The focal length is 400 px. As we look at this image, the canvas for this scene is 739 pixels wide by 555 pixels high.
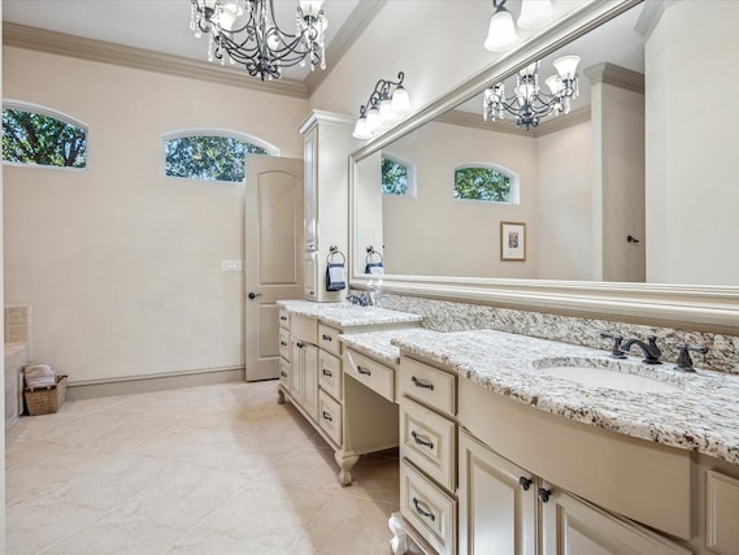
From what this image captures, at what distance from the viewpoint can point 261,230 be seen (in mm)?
4225

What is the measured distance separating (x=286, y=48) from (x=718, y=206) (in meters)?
2.36

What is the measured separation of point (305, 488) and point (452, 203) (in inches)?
68.2

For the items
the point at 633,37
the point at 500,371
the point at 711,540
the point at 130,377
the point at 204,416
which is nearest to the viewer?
the point at 711,540

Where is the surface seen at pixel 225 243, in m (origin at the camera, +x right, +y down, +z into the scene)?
(-1.48, -0.35, 4.22)

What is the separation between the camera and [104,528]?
1.87 metres

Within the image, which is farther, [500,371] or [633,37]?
[633,37]

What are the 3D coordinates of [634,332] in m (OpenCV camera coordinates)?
(0.87, 0.18, 1.30)

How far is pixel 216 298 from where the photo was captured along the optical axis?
4192 millimetres

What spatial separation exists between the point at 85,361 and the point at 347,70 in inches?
138

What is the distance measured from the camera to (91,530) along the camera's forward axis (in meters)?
1.85

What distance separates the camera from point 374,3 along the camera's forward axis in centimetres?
300

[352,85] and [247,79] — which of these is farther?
[247,79]

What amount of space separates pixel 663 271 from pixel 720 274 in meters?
0.16

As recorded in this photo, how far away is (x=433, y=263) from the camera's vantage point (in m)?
2.45

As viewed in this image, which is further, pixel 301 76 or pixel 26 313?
pixel 301 76

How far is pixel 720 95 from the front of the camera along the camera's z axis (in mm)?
1058

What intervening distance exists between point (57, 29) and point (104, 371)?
2998 millimetres

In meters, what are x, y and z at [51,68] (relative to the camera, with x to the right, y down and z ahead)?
(-2.77, -1.82, 3.63)

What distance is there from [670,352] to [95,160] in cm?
442

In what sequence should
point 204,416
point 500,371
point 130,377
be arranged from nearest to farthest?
1. point 500,371
2. point 204,416
3. point 130,377

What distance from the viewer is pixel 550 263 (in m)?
1.67

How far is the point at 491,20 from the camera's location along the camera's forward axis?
5.81 ft
